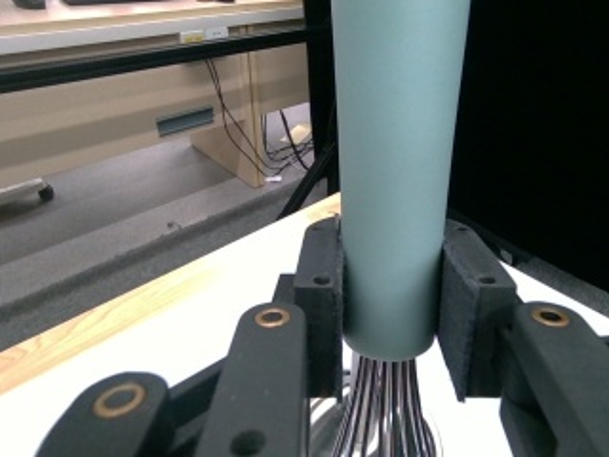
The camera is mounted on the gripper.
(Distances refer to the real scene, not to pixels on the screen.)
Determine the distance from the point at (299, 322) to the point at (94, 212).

186.7 centimeters

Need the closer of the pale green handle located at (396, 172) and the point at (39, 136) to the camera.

the pale green handle located at (396, 172)

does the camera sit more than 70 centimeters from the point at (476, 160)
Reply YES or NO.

YES

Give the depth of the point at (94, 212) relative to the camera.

173.7 centimeters

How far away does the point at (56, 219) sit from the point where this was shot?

170.1 centimeters

